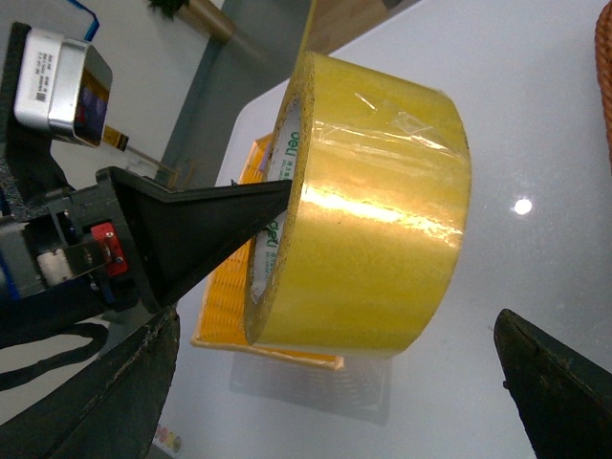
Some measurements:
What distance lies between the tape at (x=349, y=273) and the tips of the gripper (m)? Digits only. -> 0.015
